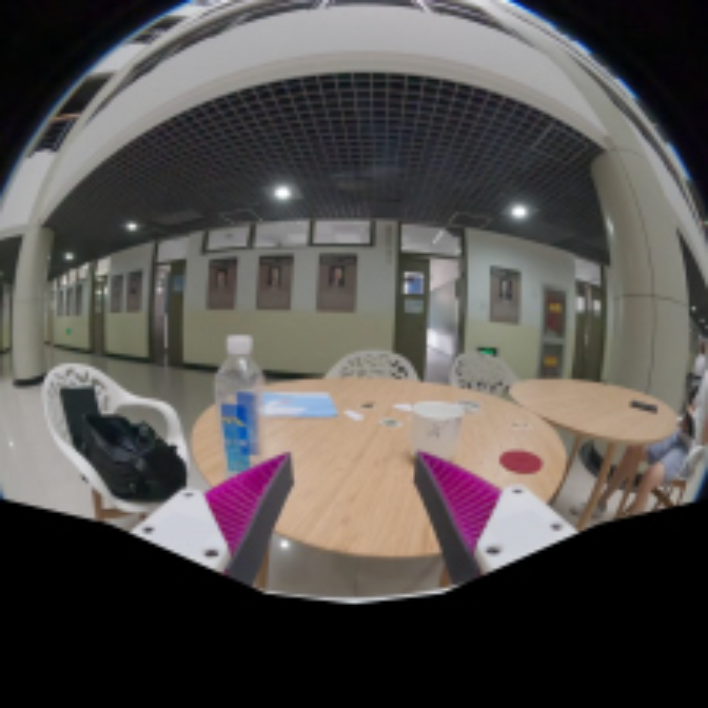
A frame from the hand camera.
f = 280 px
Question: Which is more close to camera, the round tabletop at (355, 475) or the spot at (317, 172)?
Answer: The round tabletop at (355, 475).

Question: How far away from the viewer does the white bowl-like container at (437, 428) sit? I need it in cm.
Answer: 40.0 centimetres.

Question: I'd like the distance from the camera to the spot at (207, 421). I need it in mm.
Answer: 554 millimetres.

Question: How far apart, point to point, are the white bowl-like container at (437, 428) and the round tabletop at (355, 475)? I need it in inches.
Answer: 5.8 inches.

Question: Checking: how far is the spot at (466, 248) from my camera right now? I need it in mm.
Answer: 3943 millimetres.

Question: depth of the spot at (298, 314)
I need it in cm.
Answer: 411.6 centimetres.

